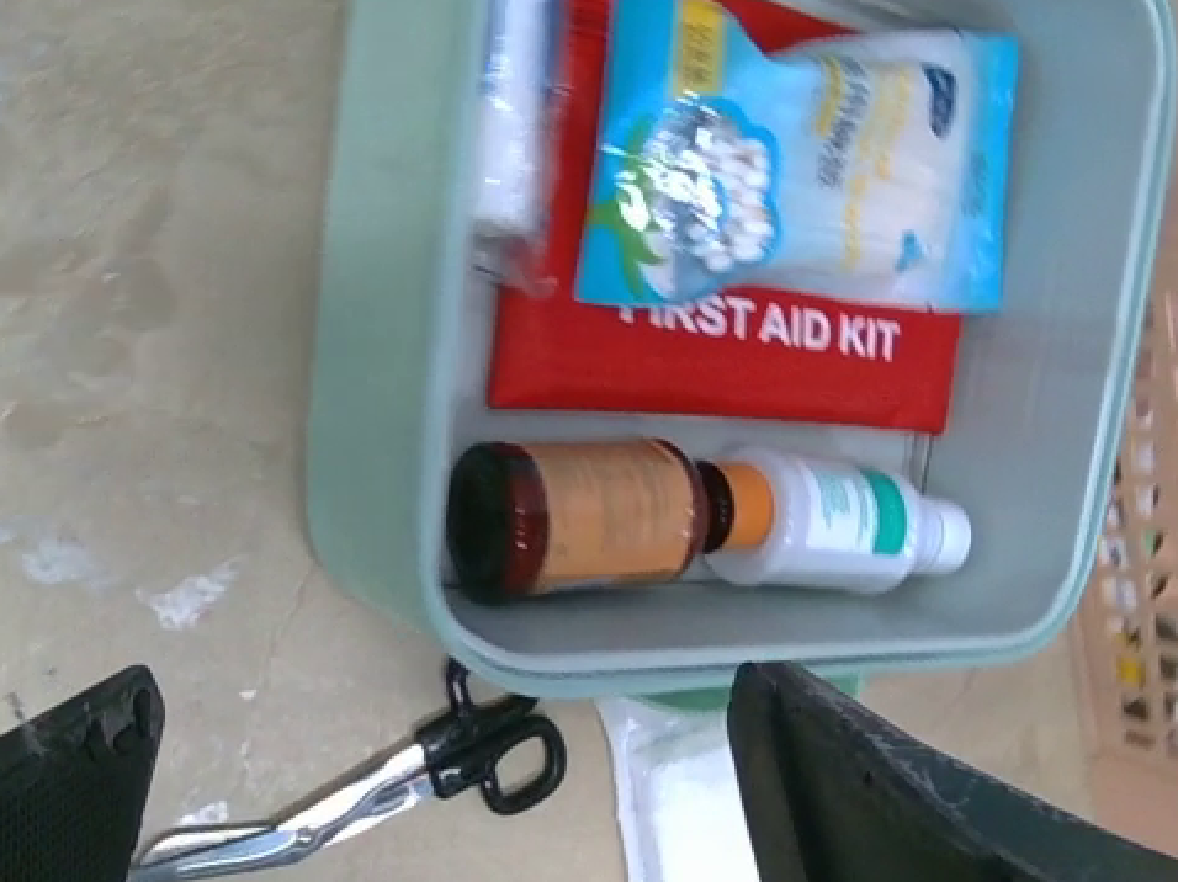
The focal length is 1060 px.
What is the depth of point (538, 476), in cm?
28.7
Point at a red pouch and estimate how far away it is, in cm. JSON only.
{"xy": [762, 353], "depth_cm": 35.0}
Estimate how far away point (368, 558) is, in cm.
26.9
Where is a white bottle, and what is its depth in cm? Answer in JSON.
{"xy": [863, 533], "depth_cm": 34.4}
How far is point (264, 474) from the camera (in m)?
0.30
